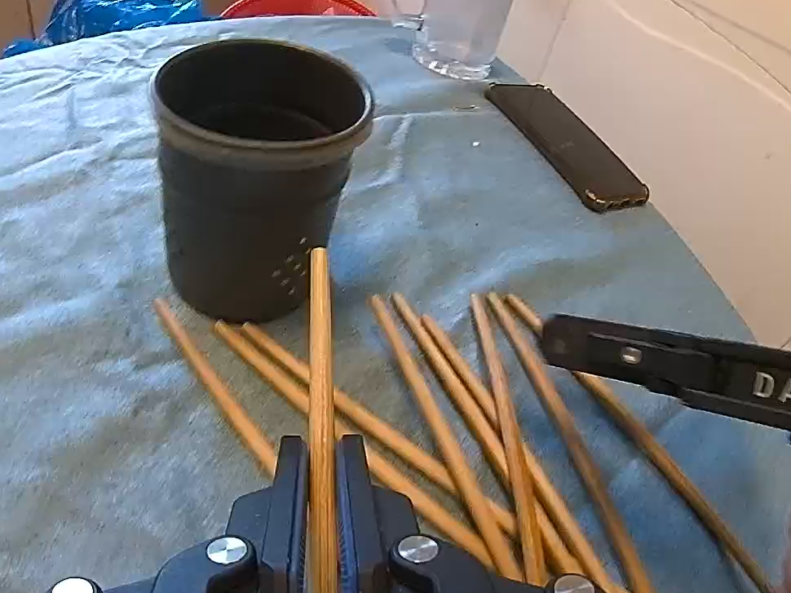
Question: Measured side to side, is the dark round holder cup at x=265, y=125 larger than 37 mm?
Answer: Yes

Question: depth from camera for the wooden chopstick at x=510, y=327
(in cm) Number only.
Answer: 25

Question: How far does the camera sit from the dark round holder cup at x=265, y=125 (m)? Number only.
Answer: 0.21

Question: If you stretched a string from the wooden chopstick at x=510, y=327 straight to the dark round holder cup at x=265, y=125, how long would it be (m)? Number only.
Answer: 0.16

